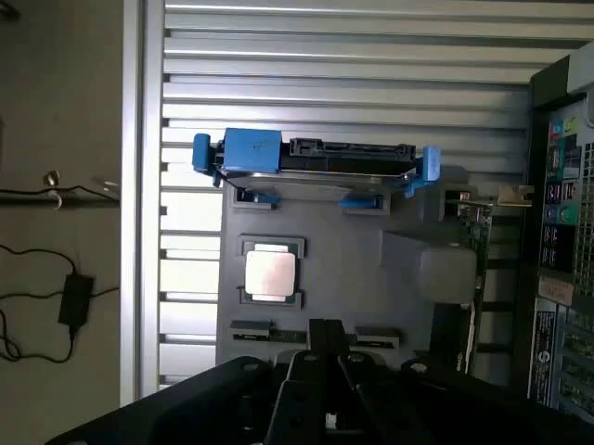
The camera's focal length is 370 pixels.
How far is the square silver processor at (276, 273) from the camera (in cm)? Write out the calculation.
Real size ≈ 4.1 cm
Edges: (246, 272), (294, 274)
Size in the image = √((294 − 246)² + (274 − 272)²) = 48 px
Distance from the camera = focal length × real size ÷ size in the image = 370 × 4.1 ÷ 48 = 31.6 cm
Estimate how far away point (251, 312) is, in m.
0.33
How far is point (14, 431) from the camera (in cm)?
125.0
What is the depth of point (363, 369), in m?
0.10
